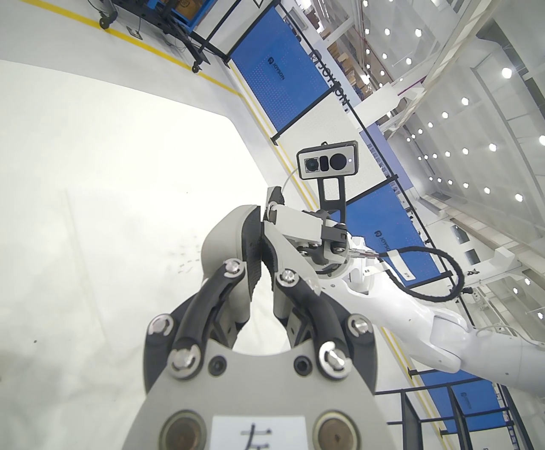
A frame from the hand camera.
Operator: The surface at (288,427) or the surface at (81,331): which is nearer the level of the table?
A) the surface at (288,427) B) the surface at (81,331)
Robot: B
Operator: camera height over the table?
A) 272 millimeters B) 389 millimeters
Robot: A
